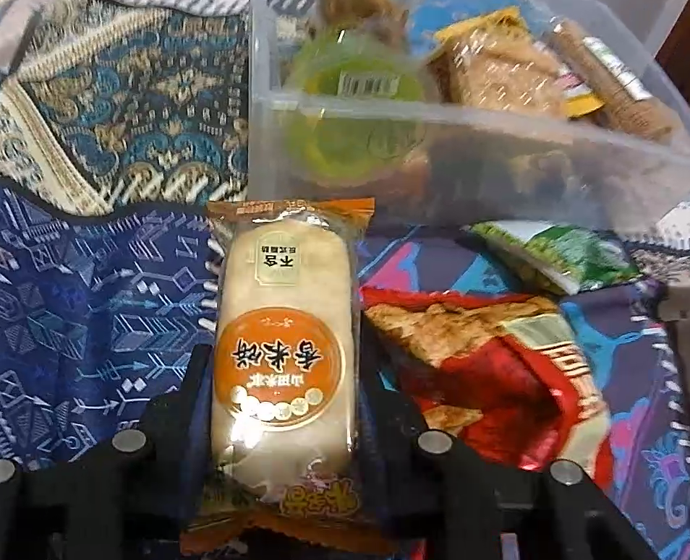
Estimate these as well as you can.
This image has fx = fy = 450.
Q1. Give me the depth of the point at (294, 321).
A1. 0.105 meters

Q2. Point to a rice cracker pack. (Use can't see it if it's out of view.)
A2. (284, 350)

